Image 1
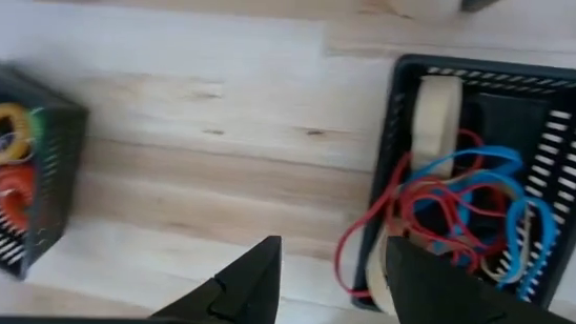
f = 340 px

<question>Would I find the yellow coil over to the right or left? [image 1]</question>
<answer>left</answer>
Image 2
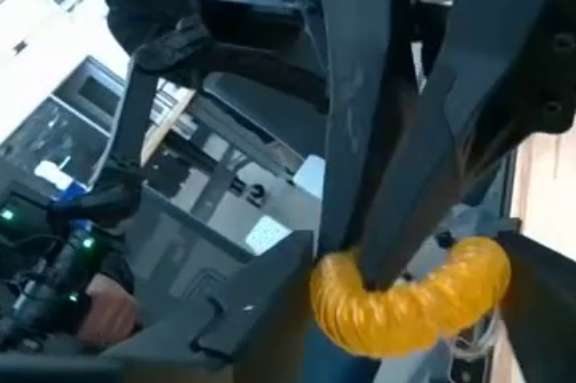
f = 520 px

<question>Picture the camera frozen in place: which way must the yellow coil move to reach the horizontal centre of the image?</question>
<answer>left</answer>
